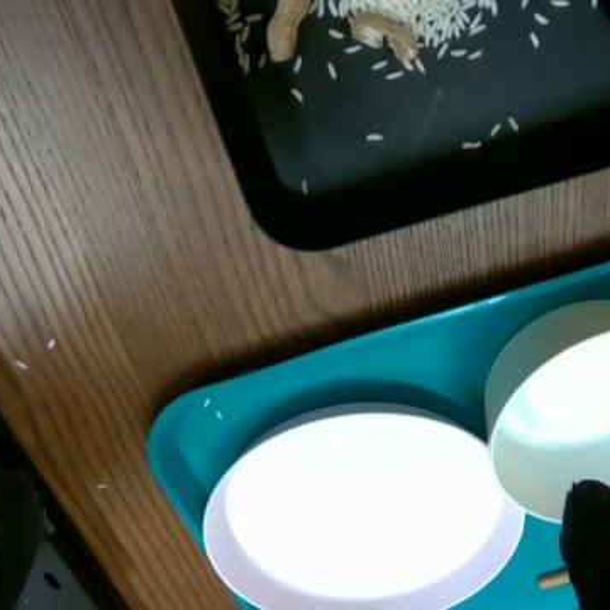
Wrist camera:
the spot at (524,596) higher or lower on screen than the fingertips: lower
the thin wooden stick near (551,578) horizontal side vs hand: right
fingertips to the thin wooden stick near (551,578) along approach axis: 18 centimetres
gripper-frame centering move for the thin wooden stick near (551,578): right by 17 centimetres and down by 26 centimetres
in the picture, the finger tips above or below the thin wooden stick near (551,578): above
